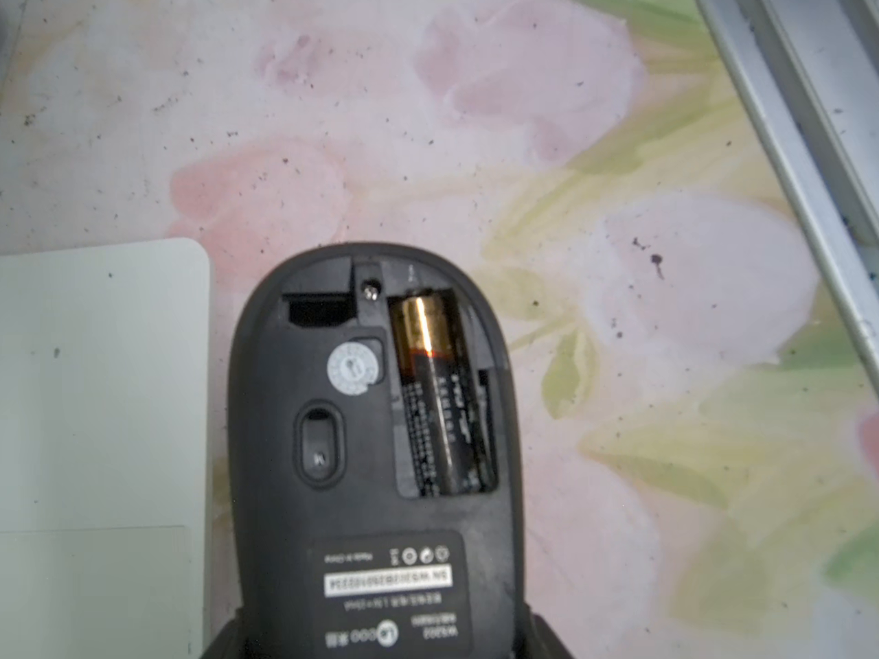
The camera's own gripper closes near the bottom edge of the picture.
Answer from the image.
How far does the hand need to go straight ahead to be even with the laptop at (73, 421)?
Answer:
Approx. 61 mm.
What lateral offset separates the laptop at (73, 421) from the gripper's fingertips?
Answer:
Left: 96 mm.
